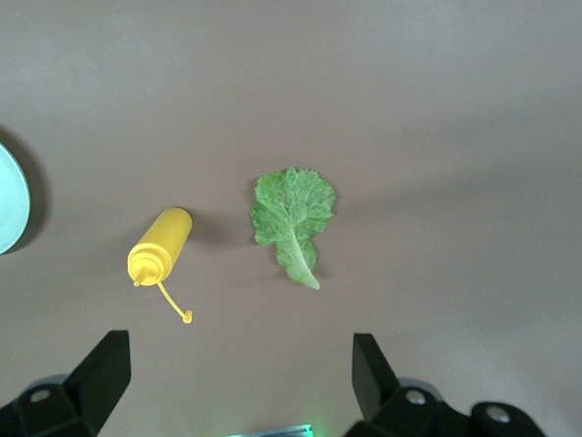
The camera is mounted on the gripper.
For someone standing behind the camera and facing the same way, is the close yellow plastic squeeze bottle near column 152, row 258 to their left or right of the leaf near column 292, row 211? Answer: left
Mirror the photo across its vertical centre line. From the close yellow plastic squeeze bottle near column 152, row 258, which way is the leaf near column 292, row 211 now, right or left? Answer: left
